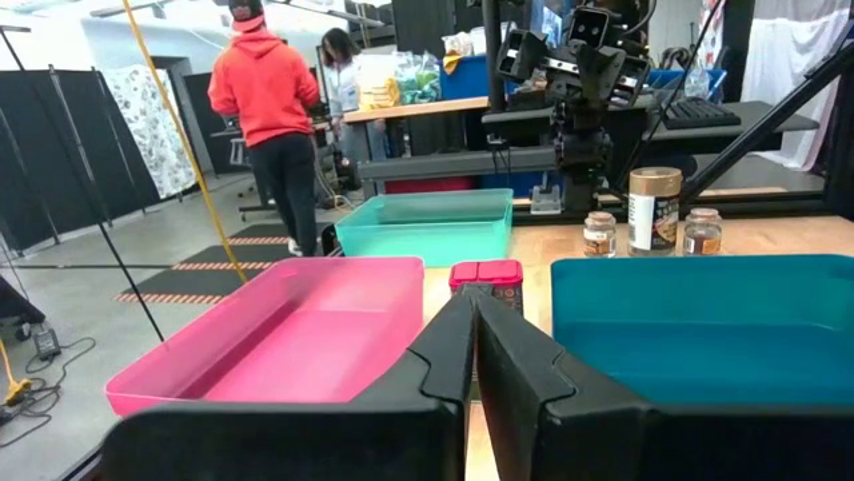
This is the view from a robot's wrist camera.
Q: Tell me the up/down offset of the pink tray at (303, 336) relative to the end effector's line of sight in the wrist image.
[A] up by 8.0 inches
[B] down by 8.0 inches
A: B
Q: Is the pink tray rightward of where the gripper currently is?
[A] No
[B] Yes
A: A
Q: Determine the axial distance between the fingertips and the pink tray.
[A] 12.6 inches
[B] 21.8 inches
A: A
